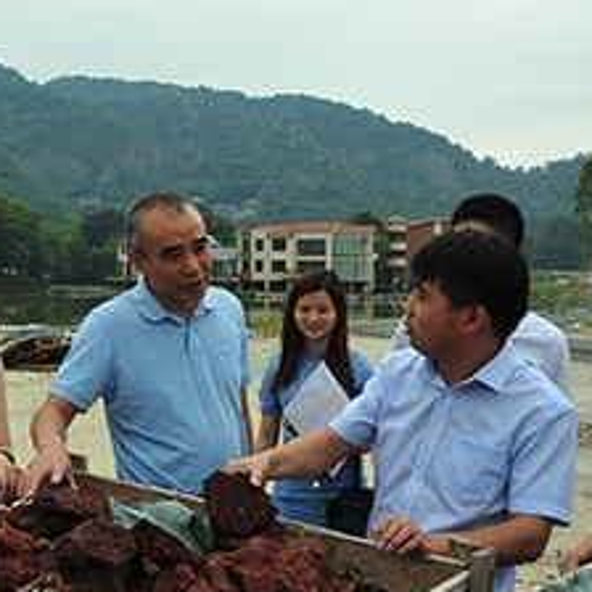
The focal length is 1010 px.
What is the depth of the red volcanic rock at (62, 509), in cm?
301.4
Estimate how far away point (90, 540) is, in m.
2.598
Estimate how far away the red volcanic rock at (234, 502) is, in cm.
296.9
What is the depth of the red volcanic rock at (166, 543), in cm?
272.9
